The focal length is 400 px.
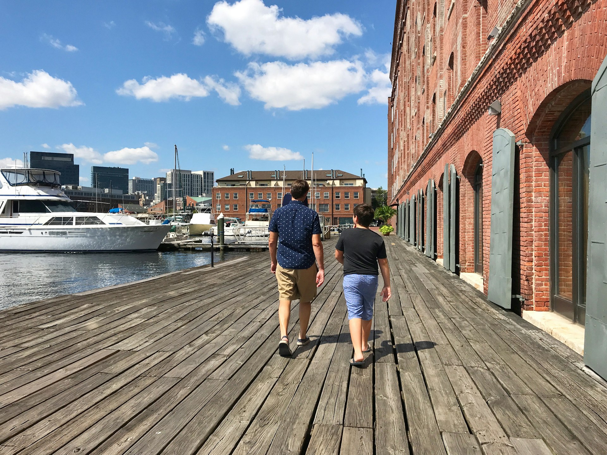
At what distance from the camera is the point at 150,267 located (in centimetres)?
2302

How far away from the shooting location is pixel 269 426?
268cm

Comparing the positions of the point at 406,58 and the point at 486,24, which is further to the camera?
the point at 406,58

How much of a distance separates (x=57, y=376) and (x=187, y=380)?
1.17m

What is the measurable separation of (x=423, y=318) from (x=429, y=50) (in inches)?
541

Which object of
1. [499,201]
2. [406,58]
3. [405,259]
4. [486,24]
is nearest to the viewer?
[499,201]

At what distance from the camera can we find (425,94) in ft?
58.9

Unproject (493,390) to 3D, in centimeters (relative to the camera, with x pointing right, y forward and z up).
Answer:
(155, 326, -132)

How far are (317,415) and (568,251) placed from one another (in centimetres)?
416

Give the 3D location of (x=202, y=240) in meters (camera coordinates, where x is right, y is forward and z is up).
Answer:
(-9.15, 36.34, -1.19)

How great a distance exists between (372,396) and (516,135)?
15.7 feet

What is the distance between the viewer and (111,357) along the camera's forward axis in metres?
4.09

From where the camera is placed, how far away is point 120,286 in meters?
8.47

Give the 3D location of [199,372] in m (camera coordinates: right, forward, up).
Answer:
(-0.95, 3.66, -1.32)

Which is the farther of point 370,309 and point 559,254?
point 559,254

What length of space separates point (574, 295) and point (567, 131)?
210 centimetres

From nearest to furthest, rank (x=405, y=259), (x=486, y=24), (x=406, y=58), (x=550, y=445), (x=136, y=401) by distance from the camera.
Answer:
(x=550, y=445) < (x=136, y=401) < (x=486, y=24) < (x=405, y=259) < (x=406, y=58)

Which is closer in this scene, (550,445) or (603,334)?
(550,445)

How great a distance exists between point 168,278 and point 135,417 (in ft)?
24.4

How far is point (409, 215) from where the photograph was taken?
24312 mm

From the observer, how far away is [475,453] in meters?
2.36

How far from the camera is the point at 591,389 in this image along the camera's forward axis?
323cm

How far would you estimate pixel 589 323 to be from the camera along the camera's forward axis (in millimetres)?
3570
